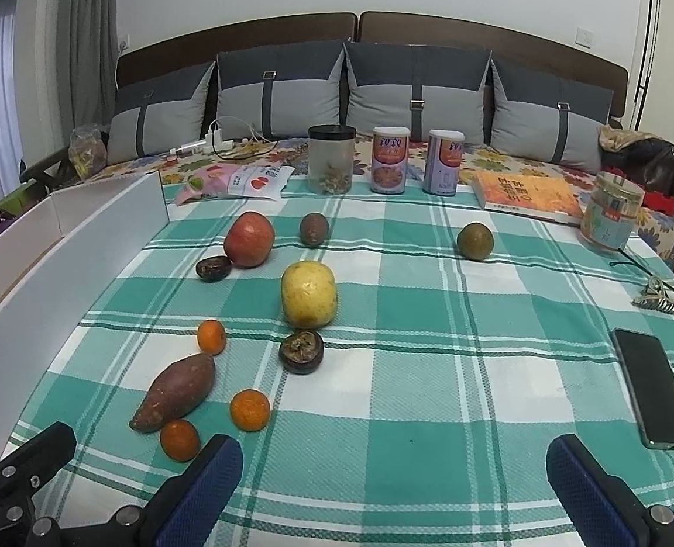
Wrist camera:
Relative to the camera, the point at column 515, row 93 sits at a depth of 4 ft.
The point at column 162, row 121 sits 5 ft from the camera.
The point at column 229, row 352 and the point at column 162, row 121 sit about 5 ft from each other.
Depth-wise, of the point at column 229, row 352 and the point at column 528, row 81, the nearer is the point at column 229, row 352.
